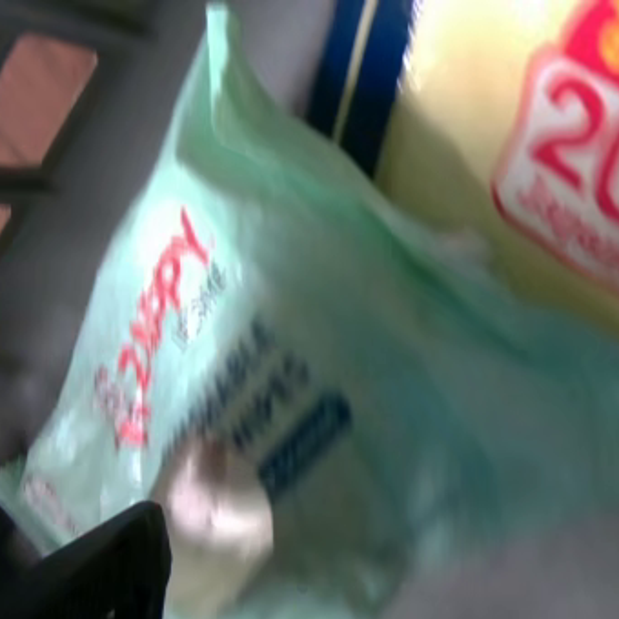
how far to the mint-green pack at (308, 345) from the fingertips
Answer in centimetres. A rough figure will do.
4
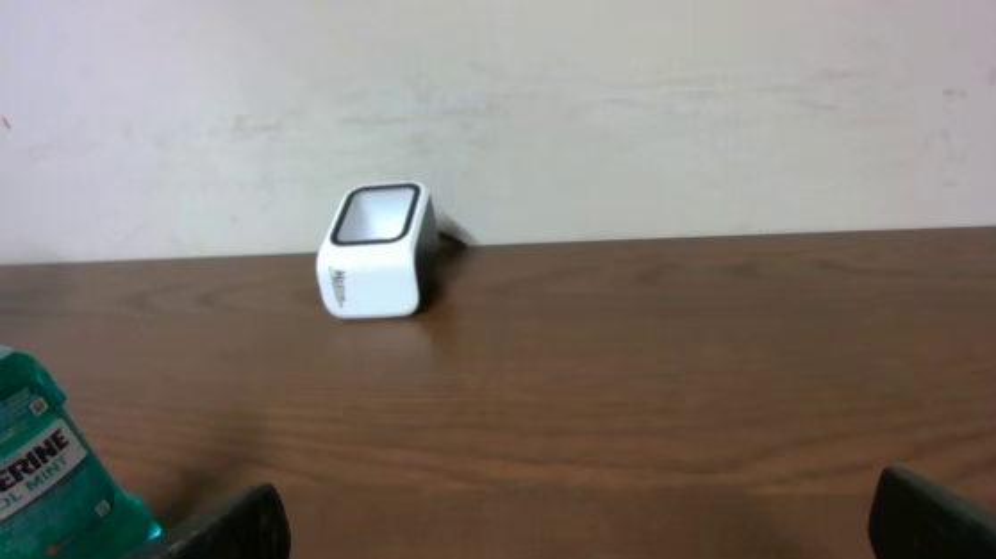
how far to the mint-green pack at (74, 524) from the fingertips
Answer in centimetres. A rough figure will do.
29
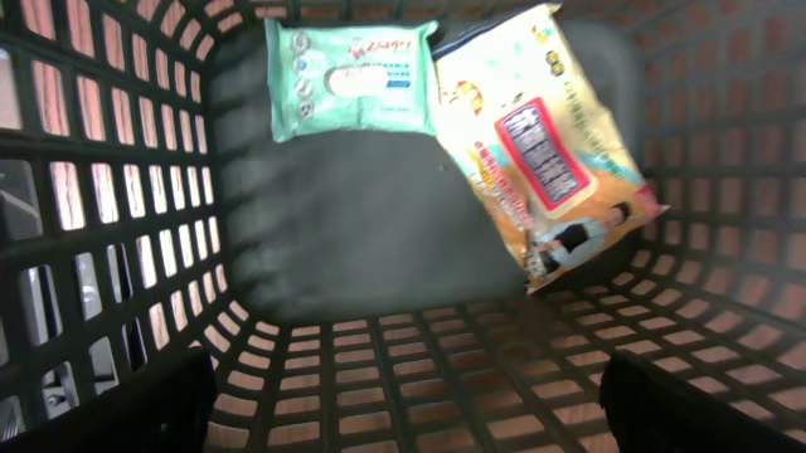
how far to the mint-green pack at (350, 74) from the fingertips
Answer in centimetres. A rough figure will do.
24
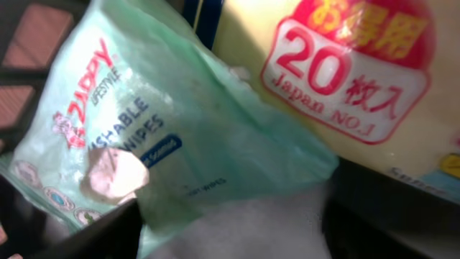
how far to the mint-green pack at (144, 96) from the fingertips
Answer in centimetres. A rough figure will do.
6
